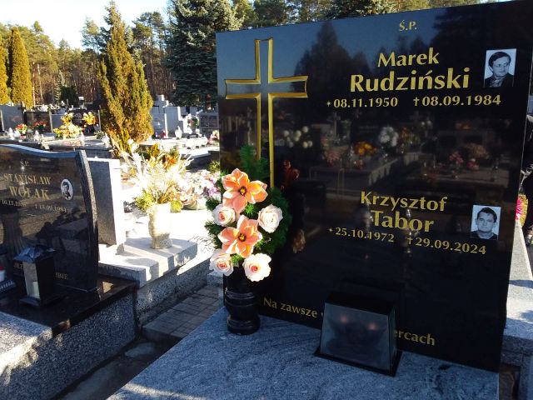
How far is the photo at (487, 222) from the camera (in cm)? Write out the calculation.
Edge pixels: (485, 206), (485, 239)
Actual size ≈ 11.7 cm
Apparent size = 239 - 206 = 33 px
Focal length ≈ 430 px
Depth = focal length * actual size / apparent size = 430 * 11.7 / 33 = 152.5 cm
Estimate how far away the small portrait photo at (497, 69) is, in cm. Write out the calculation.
Edge pixels: (499, 50), (499, 88)
Actual size ≈ 12.2 cm
Apparent size = 88 - 50 = 38 px
Depth = focal length * actual size / apparent size = 430 * 12.2 / 38 = 138.1 cm
